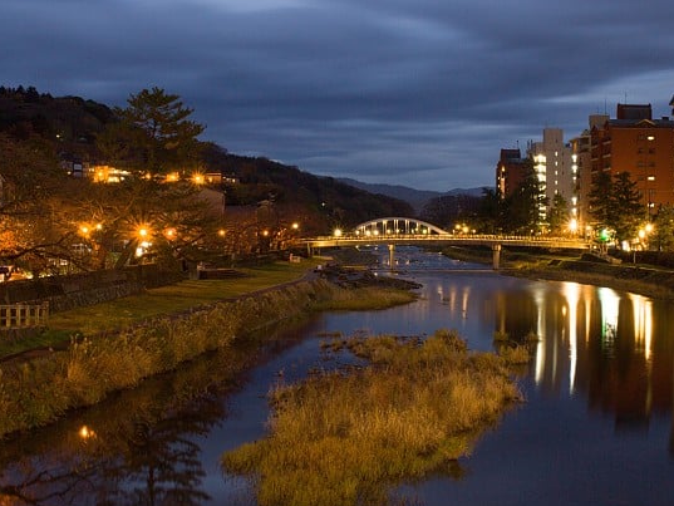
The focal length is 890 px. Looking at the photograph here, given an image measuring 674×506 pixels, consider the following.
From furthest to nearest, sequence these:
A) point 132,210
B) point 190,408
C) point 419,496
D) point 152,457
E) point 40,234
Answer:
1. point 132,210
2. point 40,234
3. point 190,408
4. point 152,457
5. point 419,496

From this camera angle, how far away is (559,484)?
654 inches

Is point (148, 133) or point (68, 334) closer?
point (68, 334)

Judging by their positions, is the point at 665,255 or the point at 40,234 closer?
the point at 40,234

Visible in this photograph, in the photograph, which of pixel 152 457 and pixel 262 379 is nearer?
pixel 152 457

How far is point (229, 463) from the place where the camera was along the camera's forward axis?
1746cm

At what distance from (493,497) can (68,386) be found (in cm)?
1079

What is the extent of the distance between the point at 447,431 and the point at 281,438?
3825mm

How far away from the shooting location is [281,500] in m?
14.9

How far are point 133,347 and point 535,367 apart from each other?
13.4 m

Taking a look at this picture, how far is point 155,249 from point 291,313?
762cm

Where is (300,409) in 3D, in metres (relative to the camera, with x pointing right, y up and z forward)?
(-0.81, -3.50, 20.06)

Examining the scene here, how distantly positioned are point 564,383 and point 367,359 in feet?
22.3

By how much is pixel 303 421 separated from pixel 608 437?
23.5ft

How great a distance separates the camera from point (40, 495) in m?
16.0

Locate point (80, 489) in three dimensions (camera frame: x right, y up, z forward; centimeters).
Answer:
(-459, -423, 1636)

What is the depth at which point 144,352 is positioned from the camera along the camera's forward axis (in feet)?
86.9

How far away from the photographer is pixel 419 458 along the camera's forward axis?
681 inches

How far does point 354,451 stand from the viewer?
16887 mm

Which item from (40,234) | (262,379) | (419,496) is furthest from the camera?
(40,234)

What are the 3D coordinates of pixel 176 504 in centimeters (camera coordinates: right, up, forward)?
(-276, -432, 1563)

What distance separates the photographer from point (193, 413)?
73.0 feet

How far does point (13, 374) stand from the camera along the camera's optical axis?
793 inches
